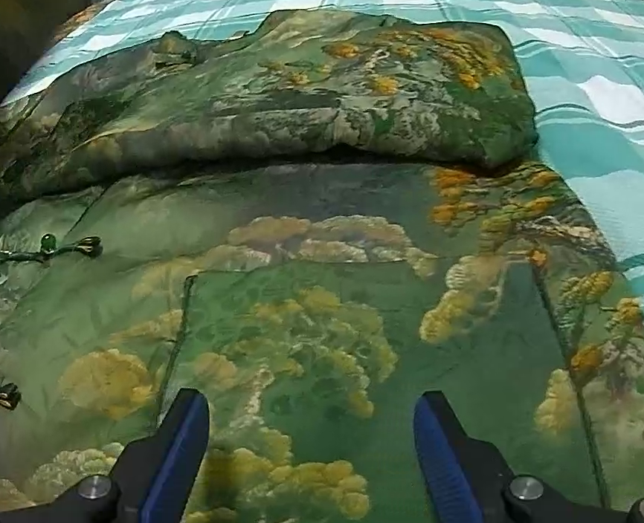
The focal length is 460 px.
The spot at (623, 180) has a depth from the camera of 23.8 cm.
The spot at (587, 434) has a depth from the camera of 11.3 cm.
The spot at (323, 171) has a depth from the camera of 24.3 cm.
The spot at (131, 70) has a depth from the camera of 41.9 cm.
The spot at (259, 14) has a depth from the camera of 60.1 cm.
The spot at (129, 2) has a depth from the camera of 91.2 cm.
